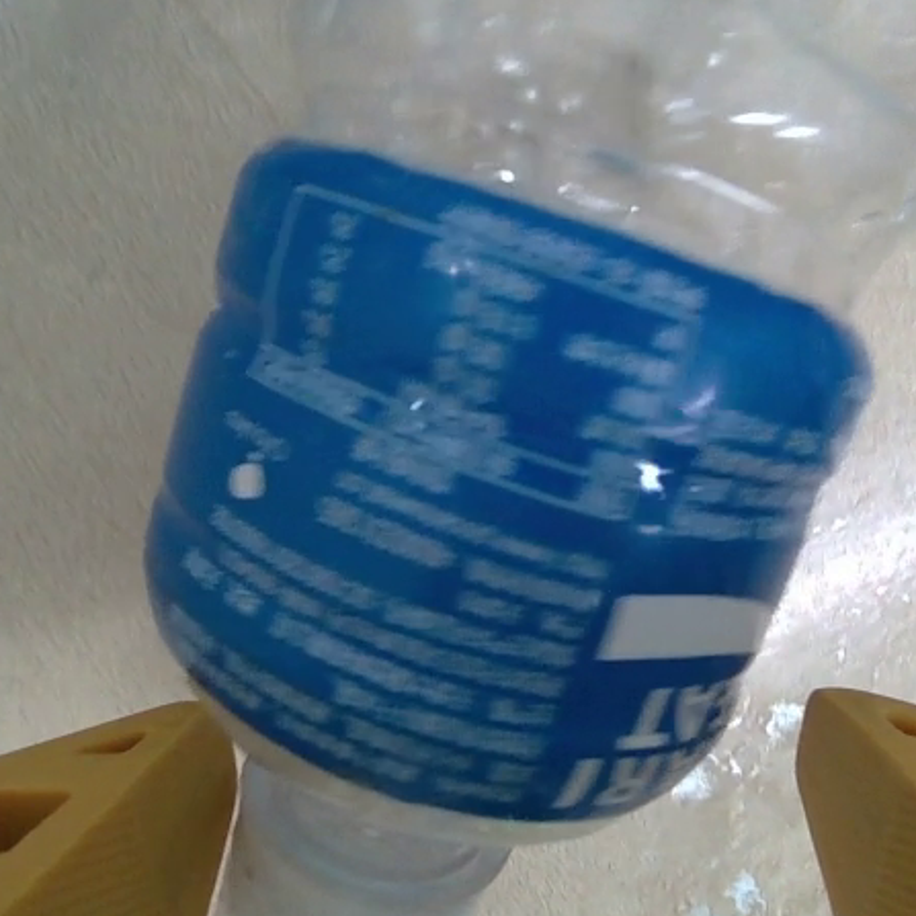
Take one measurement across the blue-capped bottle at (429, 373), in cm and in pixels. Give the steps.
Real size ≈ 5.7 cm
Opposite edges: (216, 310), (817, 490)
Size in pixels = sqrt((817 - 216)^2 + (490 - 310)^2) = 627 px
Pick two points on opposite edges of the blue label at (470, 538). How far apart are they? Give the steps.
Real size ≈ 4.6 cm
Opposite edges: (388, 793), (573, 222)
Size in pixels = sqrt((573 - 388)^2 + (793 - 222)^2) = 600 px
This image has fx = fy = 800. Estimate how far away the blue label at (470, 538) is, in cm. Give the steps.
Depth = focal length * real size / size in pixels = 800 * 4.6 / 600 = 6.1 cm
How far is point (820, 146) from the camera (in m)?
0.11
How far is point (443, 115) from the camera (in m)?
0.10
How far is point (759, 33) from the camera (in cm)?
10.9
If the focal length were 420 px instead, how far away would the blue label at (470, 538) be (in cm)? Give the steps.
Depth = focal length * real size / size in pixels = 420 * 4.6 / 600 = 3.2 cm
